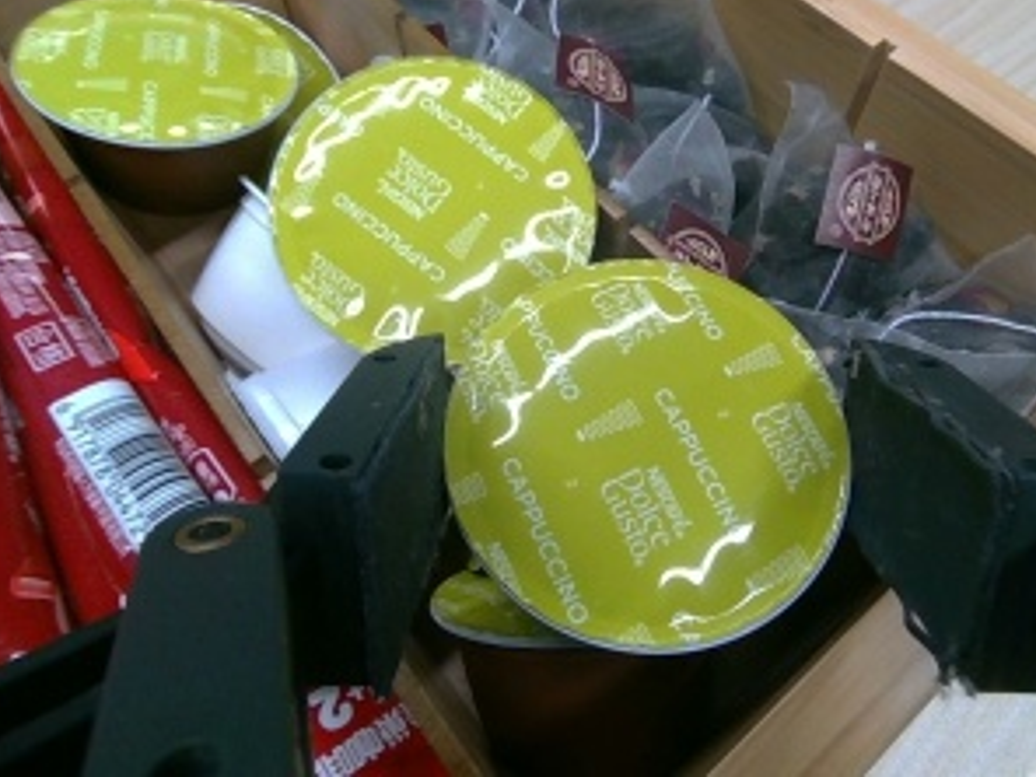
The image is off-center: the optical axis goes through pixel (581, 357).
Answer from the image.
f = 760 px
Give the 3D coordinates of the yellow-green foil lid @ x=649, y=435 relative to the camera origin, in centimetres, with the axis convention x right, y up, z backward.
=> (0.8, -0.9, -8.5)
